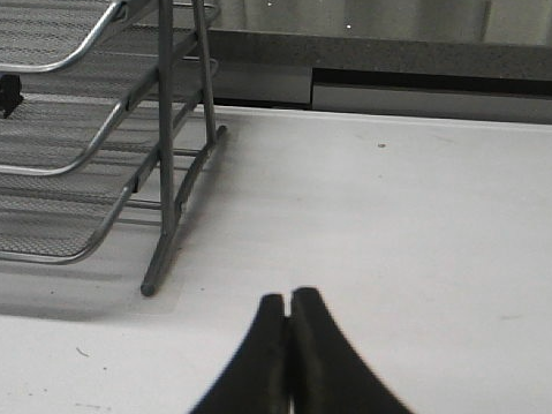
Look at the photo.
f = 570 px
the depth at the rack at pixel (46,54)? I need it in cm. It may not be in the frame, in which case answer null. 32.4 centimetres
